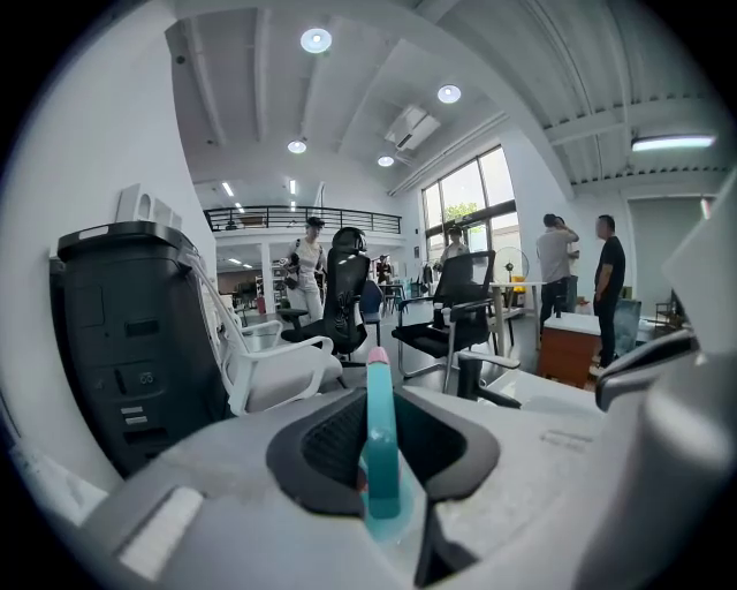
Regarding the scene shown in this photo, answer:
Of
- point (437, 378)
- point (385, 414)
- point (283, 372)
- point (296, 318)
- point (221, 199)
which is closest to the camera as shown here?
point (385, 414)

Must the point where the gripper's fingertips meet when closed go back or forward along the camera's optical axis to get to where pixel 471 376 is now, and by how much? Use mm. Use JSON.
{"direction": "forward", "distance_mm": 139}

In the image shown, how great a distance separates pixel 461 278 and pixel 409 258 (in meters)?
4.863

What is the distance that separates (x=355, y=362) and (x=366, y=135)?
586.7cm

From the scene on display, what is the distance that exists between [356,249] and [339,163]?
5648 millimetres

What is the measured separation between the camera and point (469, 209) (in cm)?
399.0

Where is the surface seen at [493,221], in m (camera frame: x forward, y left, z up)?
(3.548, -2.985, 1.847)

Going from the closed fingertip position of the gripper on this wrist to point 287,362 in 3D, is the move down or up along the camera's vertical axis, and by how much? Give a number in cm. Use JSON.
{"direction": "down", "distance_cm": 19.5}

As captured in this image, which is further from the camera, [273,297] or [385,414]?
[273,297]

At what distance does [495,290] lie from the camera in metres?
1.017

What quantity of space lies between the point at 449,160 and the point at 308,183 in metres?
4.285

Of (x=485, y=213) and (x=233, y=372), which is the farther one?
(x=485, y=213)

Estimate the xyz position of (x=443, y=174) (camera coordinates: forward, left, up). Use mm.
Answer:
(4275, -2132, 3613)

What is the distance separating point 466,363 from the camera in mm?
252

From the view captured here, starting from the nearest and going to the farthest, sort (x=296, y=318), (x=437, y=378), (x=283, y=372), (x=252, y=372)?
(x=252, y=372)
(x=283, y=372)
(x=296, y=318)
(x=437, y=378)

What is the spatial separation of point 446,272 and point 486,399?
121.1 cm

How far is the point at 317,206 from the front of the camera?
5169 mm

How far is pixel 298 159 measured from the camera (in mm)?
4345

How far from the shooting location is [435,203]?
4.889m

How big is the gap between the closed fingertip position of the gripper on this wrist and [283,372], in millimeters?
611

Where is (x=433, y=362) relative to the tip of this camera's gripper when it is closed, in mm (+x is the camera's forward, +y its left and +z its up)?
(1455, -591, -577)

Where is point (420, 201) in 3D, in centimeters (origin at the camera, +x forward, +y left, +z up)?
(514.3, -161.5, 314.3)

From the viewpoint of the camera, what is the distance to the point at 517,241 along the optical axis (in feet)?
10.201

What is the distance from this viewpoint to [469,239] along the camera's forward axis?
4.215 m

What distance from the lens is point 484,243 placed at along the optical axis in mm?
3857

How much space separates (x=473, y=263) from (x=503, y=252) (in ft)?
10.605

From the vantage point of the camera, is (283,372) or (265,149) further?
(265,149)
